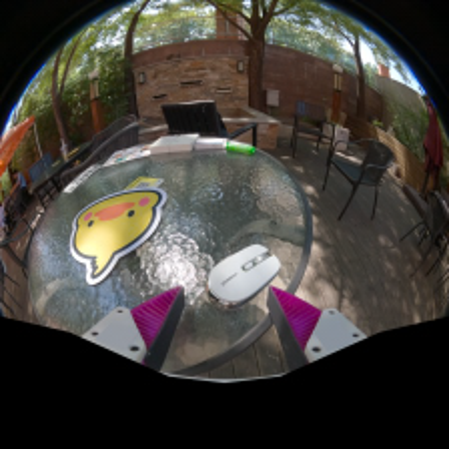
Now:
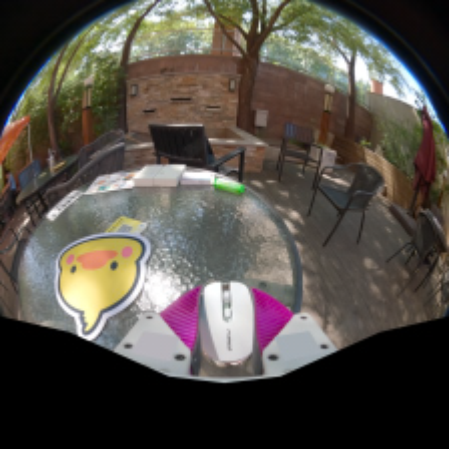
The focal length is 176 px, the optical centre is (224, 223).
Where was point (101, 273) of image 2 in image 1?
[117, 221]
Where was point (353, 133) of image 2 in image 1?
[365, 113]
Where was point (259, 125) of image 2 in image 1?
[271, 104]
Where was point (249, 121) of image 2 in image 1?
[261, 101]
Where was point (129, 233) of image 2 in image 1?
[146, 188]
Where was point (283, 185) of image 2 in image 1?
[297, 161]
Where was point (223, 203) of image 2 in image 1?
[236, 164]
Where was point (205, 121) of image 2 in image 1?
[216, 102]
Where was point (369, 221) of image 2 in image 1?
[383, 199]
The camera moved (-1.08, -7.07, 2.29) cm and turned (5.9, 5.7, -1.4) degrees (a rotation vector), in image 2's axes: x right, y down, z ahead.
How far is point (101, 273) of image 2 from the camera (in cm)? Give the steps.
Same point in image 1: (117, 221)
Lens distortion: too large to triangulate
Depth by eye ≈ 25.0 cm
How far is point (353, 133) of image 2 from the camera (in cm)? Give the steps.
Same point in image 1: (365, 113)
Lens distortion: too large to triangulate
Depth by eye ≈ 364.5 cm
